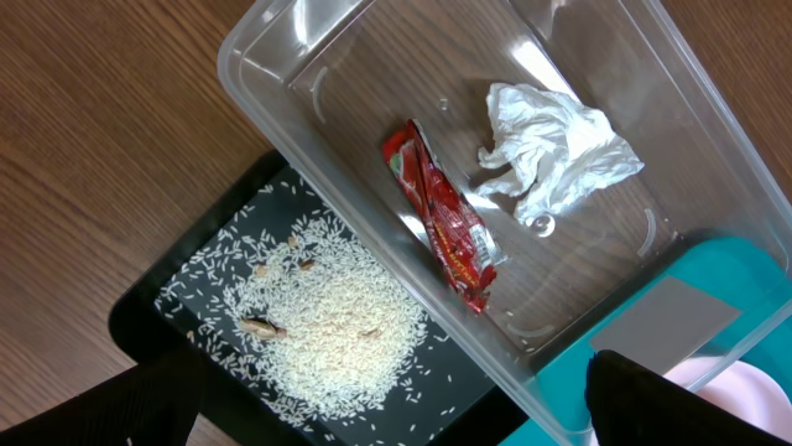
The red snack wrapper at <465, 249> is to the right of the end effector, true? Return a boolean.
True
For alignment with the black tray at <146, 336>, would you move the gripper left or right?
Left.
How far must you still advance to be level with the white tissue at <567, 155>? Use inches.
6.7in.
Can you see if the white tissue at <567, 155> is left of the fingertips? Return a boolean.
False
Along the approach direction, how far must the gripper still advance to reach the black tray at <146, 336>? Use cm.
15.6cm.
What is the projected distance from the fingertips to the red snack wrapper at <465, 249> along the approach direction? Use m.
0.176m.
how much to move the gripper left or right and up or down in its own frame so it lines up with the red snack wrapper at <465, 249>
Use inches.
1.9in right and 2.7in down.
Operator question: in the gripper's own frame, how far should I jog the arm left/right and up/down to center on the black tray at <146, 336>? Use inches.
7.3in left and 5.2in down.
